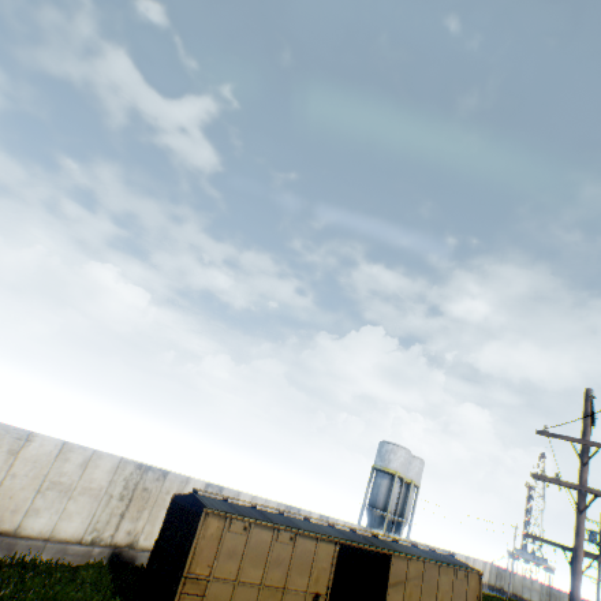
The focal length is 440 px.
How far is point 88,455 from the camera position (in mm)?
16382

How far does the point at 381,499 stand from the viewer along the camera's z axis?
2076 inches

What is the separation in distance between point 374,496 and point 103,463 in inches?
1713

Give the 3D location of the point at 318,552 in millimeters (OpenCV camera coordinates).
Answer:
(716, 8456, 15198)

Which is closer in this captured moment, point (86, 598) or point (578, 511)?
point (578, 511)

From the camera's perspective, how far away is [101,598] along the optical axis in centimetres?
1423

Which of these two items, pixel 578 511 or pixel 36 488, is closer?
pixel 578 511

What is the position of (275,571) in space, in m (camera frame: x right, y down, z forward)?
(-0.70, 8.50, 14.32)

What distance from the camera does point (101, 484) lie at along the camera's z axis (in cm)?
1689

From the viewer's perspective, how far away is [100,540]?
1704cm

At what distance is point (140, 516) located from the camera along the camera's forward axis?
1828 cm

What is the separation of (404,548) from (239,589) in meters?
7.40

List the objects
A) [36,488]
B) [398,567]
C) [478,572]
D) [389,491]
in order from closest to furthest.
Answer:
1. [36,488]
2. [398,567]
3. [478,572]
4. [389,491]

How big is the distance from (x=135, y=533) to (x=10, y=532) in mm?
4802

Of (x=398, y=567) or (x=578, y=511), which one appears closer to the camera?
(x=578, y=511)

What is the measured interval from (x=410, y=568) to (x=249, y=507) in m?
6.77

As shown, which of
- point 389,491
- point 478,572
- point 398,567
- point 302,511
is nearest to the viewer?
point 398,567

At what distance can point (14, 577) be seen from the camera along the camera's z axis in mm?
13978

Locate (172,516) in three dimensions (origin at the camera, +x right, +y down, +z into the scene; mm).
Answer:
(-4190, 7260, 15439)

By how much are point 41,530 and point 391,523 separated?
165 feet

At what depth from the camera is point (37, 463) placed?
1507 cm

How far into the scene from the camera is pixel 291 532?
14.9 meters

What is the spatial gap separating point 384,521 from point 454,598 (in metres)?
36.6
